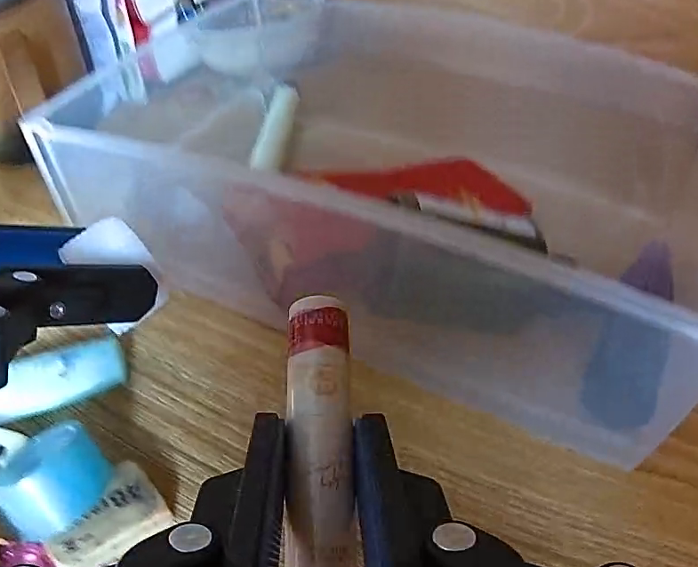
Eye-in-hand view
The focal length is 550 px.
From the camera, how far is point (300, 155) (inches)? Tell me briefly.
Looking through the camera, point (300, 155) is about 11.5 inches away.
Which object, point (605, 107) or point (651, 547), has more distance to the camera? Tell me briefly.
Checking point (605, 107) against point (651, 547), the farther from the camera turns out to be point (605, 107).
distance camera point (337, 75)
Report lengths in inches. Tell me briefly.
The range from the camera to point (337, 75) is 11.8 inches.
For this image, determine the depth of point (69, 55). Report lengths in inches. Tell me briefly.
From the viewpoint of this photo, point (69, 55) is 11.9 inches away.
